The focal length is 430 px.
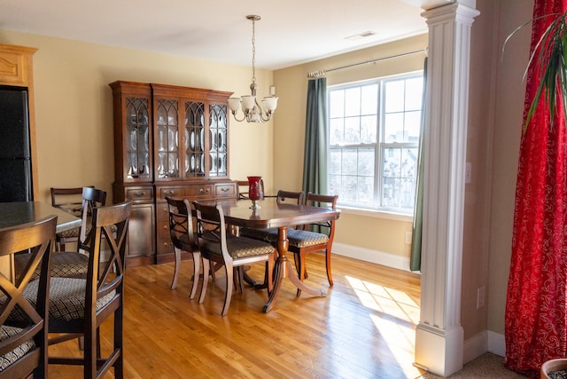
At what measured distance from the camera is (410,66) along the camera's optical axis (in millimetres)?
4625

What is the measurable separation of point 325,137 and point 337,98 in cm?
52

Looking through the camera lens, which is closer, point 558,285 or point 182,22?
point 558,285

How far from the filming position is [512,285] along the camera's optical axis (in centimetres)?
249

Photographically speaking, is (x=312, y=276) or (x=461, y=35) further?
(x=312, y=276)

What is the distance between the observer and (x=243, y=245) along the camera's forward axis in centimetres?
355

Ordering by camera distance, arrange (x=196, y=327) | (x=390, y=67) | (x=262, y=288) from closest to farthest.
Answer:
1. (x=196, y=327)
2. (x=262, y=288)
3. (x=390, y=67)

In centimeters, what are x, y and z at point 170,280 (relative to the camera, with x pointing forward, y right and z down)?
(439, -114, 92)

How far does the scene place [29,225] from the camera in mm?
1297

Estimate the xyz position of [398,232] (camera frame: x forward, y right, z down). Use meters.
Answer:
(4.83, 1.28, 0.48)

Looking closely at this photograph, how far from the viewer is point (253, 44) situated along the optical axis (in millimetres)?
4953

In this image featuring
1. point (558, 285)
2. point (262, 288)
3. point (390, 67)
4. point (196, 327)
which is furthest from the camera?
point (390, 67)

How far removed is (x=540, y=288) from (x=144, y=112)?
4.19 metres

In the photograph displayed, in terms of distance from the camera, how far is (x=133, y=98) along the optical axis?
4.84m

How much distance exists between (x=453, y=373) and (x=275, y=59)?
173 inches

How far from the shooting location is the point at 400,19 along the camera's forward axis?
4.03 meters

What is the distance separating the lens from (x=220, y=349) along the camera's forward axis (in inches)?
111

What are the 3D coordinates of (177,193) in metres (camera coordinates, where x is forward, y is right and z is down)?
(5.08, -1.24, 0.04)

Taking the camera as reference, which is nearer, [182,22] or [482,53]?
[482,53]

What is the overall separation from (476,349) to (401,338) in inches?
19.1

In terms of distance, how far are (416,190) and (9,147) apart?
12.9ft

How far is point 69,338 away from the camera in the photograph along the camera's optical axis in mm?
2354

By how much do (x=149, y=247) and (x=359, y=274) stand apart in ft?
7.78
